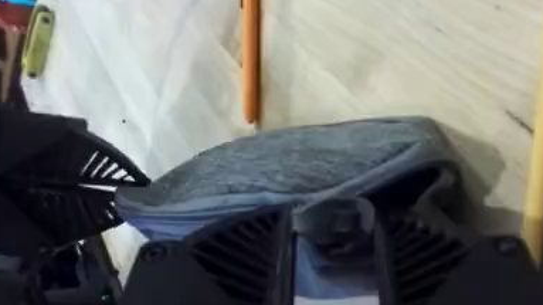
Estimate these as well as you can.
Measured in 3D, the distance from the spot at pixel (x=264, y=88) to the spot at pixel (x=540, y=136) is 8 inches.
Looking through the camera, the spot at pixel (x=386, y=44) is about 11 inches away.
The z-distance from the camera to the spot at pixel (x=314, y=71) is 13 inches.
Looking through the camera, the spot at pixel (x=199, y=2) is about 18 inches away.
